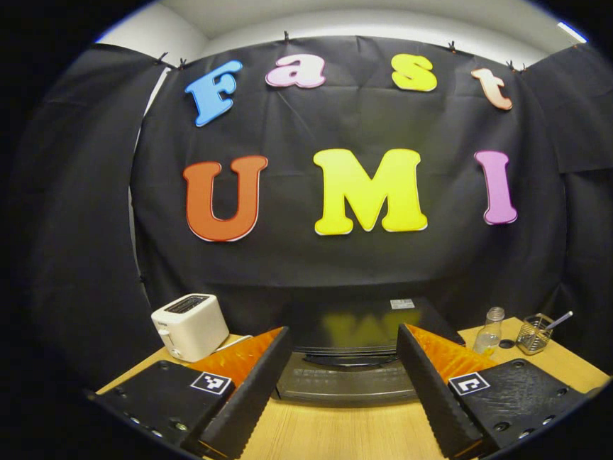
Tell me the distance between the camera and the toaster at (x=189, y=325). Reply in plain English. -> The distance from the camera to the toaster at (x=189, y=325) is 43.3 cm.
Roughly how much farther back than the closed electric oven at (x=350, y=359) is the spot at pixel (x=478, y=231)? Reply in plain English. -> From the camera, the spot at pixel (x=478, y=231) is more distant than the closed electric oven at (x=350, y=359) by 29.7 cm.
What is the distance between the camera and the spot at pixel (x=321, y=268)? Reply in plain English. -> From the viewpoint of this photo, the spot at pixel (x=321, y=268) is 61.9 cm away.
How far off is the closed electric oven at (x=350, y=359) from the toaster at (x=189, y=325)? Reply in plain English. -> Between the toaster at (x=189, y=325) and the closed electric oven at (x=350, y=359), the distance is 38.3 cm.
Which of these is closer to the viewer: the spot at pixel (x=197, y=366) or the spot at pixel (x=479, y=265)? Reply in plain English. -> Looking at the spot at pixel (x=197, y=366) and the spot at pixel (x=479, y=265), the camera sits closer to the spot at pixel (x=197, y=366).
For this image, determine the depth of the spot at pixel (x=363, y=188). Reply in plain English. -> From where the picture was taken, the spot at pixel (x=363, y=188) is about 62.0 cm away.
